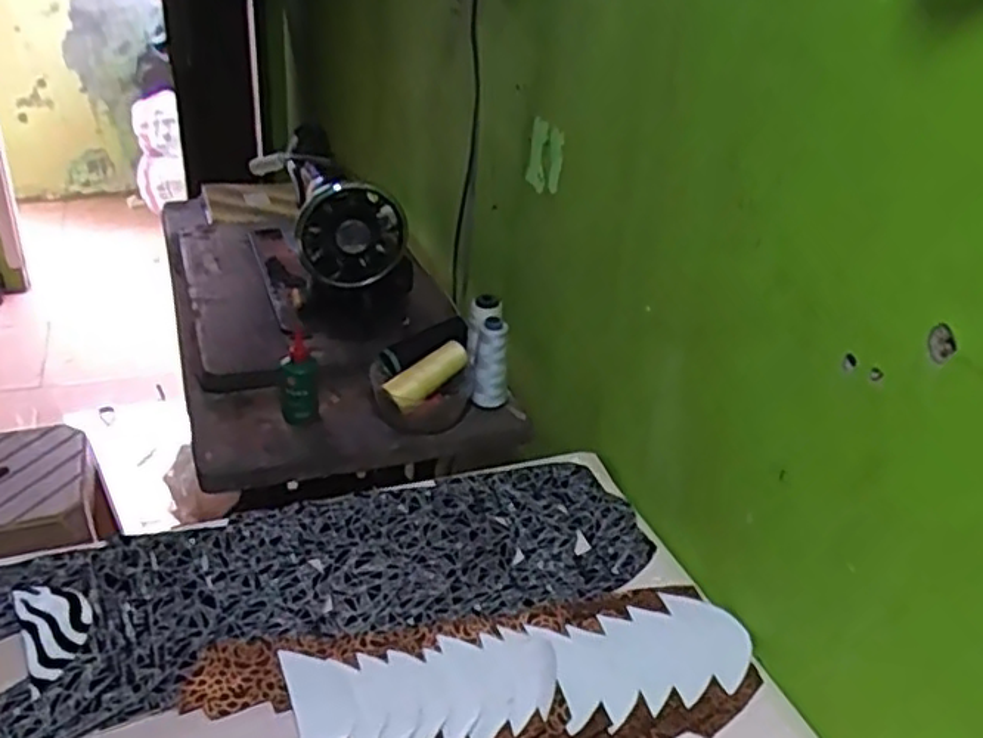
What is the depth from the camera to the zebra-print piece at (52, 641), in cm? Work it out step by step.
Edge pixels: (36, 585), (36, 698)
Real size across the line of sight ~ 9.0 cm
Size in the image = 698 - 585 = 113 px
Focal length ~ 840 px
Depth = focal length * real size / size in the image = 840 * 9.0 / 113 = 66.9 cm
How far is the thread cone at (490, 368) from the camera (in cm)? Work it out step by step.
Edge pixels: (490, 316), (490, 409)
Real size across the line of sight ~ 11.3 cm
Size in the image = 409 - 316 = 93 px
Depth = focal length * real size / size in the image = 840 * 11.3 / 93 = 102.1 cm
